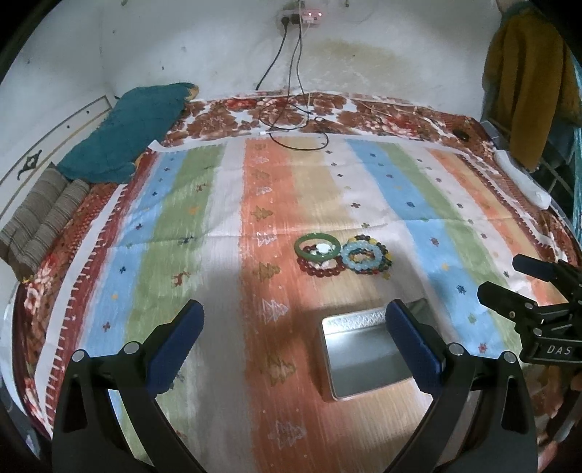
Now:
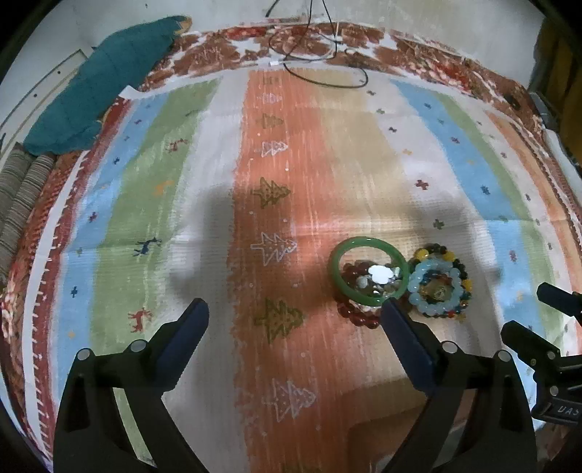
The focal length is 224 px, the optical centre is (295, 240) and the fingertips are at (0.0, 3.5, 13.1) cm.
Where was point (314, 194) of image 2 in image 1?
[286, 214]
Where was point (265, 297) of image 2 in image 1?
[259, 261]
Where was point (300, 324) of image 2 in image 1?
[278, 272]
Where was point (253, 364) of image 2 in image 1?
[251, 293]
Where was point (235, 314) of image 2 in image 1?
[241, 270]
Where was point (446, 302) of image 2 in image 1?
[369, 264]
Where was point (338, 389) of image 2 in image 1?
[301, 307]
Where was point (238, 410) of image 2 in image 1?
[241, 318]
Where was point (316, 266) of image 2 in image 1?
[287, 247]
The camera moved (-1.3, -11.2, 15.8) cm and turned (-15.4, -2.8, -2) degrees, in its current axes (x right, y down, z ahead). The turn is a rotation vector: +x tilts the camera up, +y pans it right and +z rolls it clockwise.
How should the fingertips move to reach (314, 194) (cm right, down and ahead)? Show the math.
Match in image 1: (286, 214)
Lens distortion: small
Without the rotation = (286, 214) rotated by (15.4, 2.8, 2) degrees = (299, 149)
Parallax in y = 149 − 194 = -45 px
Pixels from centre = 149 − 240 = -91 px
Depth = (focal length × move down − pixels from centre × move ahead) / parallax = (224 × (-11.2) − (-91) × 15.8) / (-45) = (-2508.8 − (-1437.8)) / (-45) = -1071 / (-45) = 23.8 cm
Right of the camera = (x − centre x) × depth / focal length = (314 − 295) × 23.8 / 224 = 2.0 cm
Down from the camera = (y − centre y) × depth / focal length = (194 − 240) × 23.8 / 224 = -4.9 cm
From the fingertips = (right, down, depth) − fingertips = (2.0, -4.9, 23.8) − (0.0, 3.5, 13.1) = (2.0, -8.4, 10.7) cm
Between the fingers? no
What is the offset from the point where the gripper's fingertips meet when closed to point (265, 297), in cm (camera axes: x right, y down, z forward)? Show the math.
Match in image 1: (259, 261)
Lens distortion: small
Without the rotation = (259, 261) rotated by (15.4, 2.8, 2) degrees = (270, 199)
Parallax in y = 199 − 297 = -98 px
Pixels from centre = 199 − 240 = -41 px
Depth = (focal length × move down − pixels from centre × move ahead) / parallax = (224 × (-11.2) − (-41) × 15.8) / (-98) = (-2508.8 − (-647.8)) / (-98) = -1861 / (-98) = 19.0 cm
Right of the camera ≈ -2.6 cm
Down from the camera ≈ 5.0 cm
From the fingertips = (right, down, depth) − fingertips = (-2.6, 5.0, 19.0) − (0.0, 3.5, 13.1) = (-2.6, 1.5, 5.9) cm
Between the fingers? no
